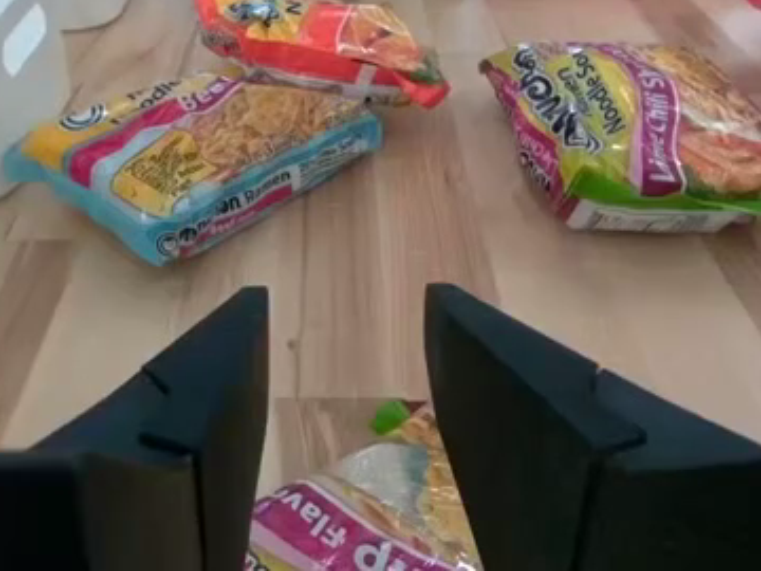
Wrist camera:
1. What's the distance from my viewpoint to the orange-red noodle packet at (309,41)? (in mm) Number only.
331
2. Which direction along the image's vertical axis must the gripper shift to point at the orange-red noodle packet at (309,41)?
up
